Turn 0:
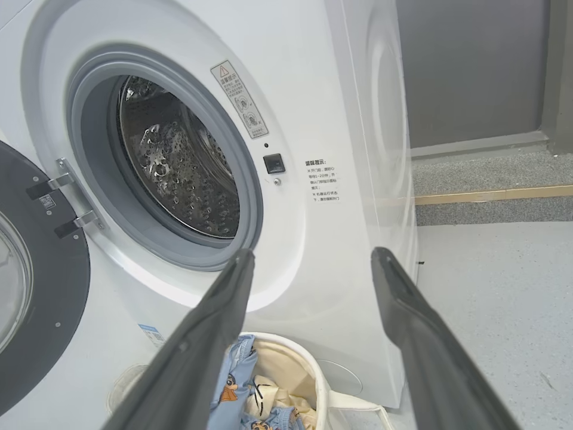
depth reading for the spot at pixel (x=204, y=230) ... 59.0 cm
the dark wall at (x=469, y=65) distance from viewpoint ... 97.4 cm
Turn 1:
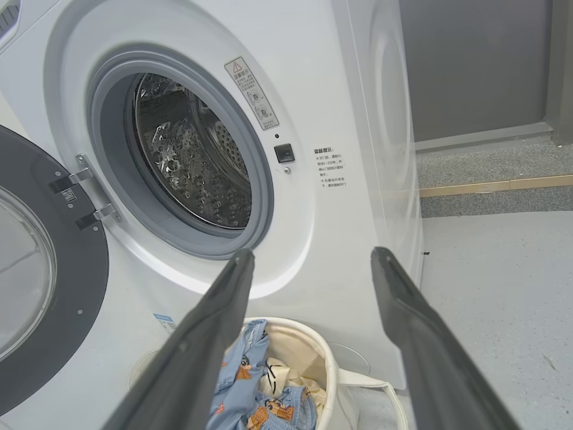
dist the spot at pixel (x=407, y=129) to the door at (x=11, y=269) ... 72.9 cm
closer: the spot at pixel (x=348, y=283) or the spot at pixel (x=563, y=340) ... The spot at pixel (x=348, y=283)
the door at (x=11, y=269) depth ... 46.2 cm
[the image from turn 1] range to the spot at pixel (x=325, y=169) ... 33.4 cm
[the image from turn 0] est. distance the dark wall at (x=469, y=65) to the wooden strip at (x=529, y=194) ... 50.5 cm
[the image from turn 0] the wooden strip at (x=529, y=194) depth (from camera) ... 79.8 cm
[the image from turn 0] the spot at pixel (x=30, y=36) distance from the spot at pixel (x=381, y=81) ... 46.6 cm
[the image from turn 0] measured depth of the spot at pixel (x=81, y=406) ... 75.2 cm
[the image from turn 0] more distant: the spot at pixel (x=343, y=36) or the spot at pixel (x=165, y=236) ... The spot at pixel (x=165, y=236)
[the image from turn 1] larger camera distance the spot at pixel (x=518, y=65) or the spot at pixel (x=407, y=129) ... The spot at pixel (x=518, y=65)
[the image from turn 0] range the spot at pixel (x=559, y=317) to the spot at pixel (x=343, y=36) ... 70.4 cm
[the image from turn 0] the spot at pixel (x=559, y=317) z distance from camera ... 55.4 cm
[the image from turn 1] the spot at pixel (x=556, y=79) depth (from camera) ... 90.2 cm
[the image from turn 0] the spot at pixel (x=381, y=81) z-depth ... 40.5 cm
